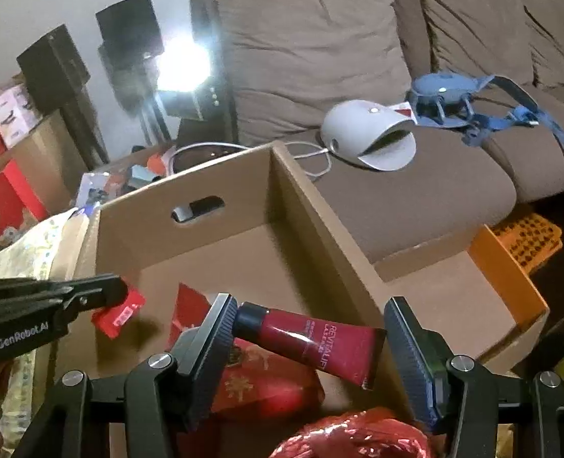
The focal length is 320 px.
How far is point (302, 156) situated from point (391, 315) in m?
0.605

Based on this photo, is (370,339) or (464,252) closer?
(370,339)

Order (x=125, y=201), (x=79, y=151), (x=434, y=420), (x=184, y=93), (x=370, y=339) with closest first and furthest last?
(x=434, y=420)
(x=370, y=339)
(x=125, y=201)
(x=184, y=93)
(x=79, y=151)

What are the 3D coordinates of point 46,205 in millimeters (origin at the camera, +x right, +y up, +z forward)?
(-701, 59, 736)

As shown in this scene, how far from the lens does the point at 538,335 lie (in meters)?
0.442

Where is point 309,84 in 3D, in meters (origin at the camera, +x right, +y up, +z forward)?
(0.067, 0.374, 0.752)

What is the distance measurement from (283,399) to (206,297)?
134mm

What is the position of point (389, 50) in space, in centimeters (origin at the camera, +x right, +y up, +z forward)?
(31.4, 53.3, 78.8)

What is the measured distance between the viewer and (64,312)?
0.147m

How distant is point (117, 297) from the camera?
185 mm

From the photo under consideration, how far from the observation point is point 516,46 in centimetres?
79.5

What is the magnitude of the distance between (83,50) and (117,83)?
0.197 meters

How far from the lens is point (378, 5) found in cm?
74.4

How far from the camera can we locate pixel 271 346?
0.381 ft

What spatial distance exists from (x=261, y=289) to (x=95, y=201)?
63.1 cm

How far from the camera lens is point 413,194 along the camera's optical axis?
562 mm

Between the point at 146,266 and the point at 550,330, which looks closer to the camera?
the point at 146,266

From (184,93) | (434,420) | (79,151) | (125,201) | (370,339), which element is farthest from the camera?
(79,151)

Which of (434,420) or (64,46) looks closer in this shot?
(434,420)

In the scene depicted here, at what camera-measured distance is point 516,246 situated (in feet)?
2.289

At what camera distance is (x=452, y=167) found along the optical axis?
0.591 m

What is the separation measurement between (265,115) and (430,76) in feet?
1.519

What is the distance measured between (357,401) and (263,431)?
0.249ft
